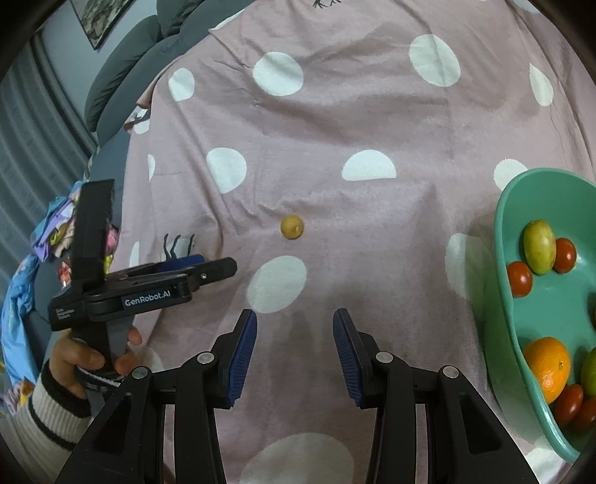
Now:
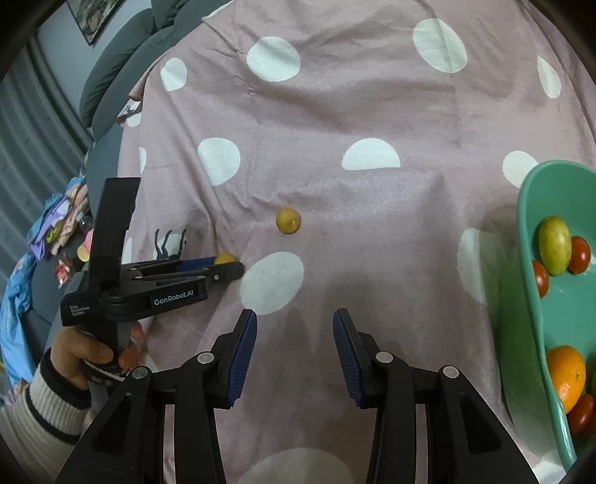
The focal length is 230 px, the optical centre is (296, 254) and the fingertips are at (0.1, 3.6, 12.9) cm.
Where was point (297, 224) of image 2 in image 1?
[300, 230]
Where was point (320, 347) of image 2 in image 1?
[322, 343]
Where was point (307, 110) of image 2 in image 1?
[310, 123]
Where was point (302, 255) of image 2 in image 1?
[305, 259]
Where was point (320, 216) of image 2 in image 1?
[323, 223]
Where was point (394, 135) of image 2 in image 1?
[392, 147]
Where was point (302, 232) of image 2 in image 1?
[305, 238]
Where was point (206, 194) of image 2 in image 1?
[214, 201]
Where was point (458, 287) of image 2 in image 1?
[446, 286]
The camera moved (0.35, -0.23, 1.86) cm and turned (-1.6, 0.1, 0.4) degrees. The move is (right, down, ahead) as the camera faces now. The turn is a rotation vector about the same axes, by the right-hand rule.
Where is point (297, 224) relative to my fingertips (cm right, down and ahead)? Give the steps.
Match in image 1: (300, 230)
Lens distortion: small
Without the rotation = (300, 230) rotated by (1.6, -0.1, -0.4) degrees = (299, 223)
Parallax in x = 299 - 297 = 2 px, too small to triangulate
Depth by eye: about 24.2 cm
Right of the camera = (x - centre x) * depth / focal length = (297 - 296) * 24.2 / 230 = 0.1 cm
Down from the camera = (y - centre y) * depth / focal length = (224 - 254) * 24.2 / 230 = -3.2 cm
From the fingertips = (right, down, depth) - fingertips = (0.1, -3.2, 24.2) - (0.1, 3.6, 12.9) = (0.0, -6.8, 11.3) cm
Would closing now pinch that exact spot? no
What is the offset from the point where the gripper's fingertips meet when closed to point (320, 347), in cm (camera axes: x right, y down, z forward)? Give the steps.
Match in image 1: (322, 343)
Lens distortion: too large to triangulate
Depth by eye: about 15.5 cm
Right of the camera: about 1.7 cm
Down from the camera: about 6.6 cm
From the fingertips = (right, down, depth) - fingertips = (1.7, 6.6, 15.5) - (0.1, 3.6, 12.9) = (1.6, 3.0, 2.6) cm
Would closing now pinch that exact spot? no
